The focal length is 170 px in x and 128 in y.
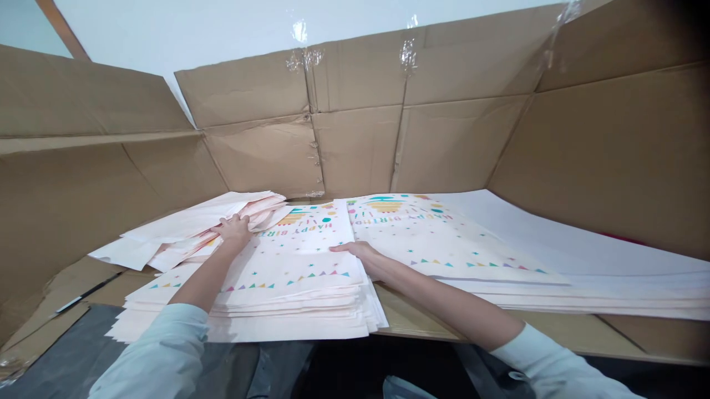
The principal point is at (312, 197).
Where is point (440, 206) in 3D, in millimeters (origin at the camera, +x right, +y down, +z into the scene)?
(429, 38, 582)

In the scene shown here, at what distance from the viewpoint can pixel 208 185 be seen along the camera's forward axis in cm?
76.1

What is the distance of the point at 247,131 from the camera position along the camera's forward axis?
2.146 feet

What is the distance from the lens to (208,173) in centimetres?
74.6

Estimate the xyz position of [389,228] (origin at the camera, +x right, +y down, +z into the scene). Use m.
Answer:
(0.219, 0.115, 0.499)

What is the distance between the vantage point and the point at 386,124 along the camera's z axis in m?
0.590

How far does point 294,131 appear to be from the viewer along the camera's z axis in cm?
62.9

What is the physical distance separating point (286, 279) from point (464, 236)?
0.426 m

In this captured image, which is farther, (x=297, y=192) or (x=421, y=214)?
(x=297, y=192)

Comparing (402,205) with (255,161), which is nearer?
(402,205)

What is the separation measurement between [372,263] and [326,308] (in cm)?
11.7

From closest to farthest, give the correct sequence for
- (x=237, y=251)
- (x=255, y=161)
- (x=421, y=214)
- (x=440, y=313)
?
(x=440, y=313) < (x=237, y=251) < (x=421, y=214) < (x=255, y=161)

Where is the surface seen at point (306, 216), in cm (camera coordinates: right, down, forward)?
(-2.4, 8.7, 60.9)

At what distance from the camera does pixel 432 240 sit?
0.405 metres

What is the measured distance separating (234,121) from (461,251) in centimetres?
83.3

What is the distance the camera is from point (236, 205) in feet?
1.904

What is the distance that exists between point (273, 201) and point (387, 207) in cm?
43.4

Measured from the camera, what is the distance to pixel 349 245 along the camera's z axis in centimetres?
35.3

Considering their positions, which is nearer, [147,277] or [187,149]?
[147,277]

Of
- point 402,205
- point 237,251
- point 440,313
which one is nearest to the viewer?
point 440,313

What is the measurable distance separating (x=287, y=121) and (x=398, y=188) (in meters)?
0.558

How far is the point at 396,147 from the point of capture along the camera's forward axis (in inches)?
24.77

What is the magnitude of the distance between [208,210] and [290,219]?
0.893 feet
